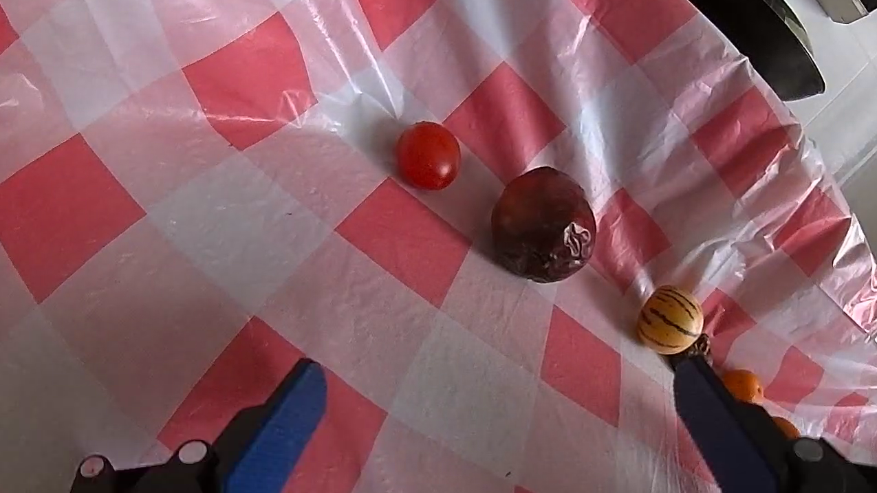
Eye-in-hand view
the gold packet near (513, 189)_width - not found
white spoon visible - no
yellow striped fruit position in the image - (670, 320)
small orange (x, y) - (741, 385)
the tomato near (427, 155) aperture needed - 3.5 cm
